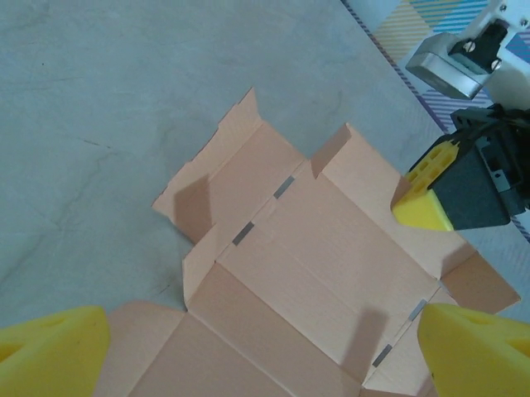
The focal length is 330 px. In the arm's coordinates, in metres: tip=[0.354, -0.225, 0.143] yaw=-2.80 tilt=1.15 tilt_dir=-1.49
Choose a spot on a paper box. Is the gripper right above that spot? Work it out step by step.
Paper box: at (308, 287)
Spot straight below the gripper: (149, 375)
Gap right in the picture ~ 0.101 m
Gap up in the picture ~ 0.063 m
Picture right, in the arm's axes = (cos(yaw), sin(yaw)) = (cos(-2.80), sin(-2.80)) = (-0.942, -0.335)
Picture up, in the arm's axes = (-sin(yaw), cos(yaw)) = (0.335, -0.942)
Move = gap right * picture right + gap up * picture up = 0.101 * (-0.942, -0.335) + 0.063 * (0.335, -0.942) = (-0.074, -0.093) m
Goal = tip + move = (0.354, -0.225) + (-0.074, -0.093) = (0.280, -0.318) m
Distance to move = sqrt((-0.074)**2 + (-0.093)**2) = 0.119 m
Lined up (within 0.02 m)? 0.119 >= 0.02, so no
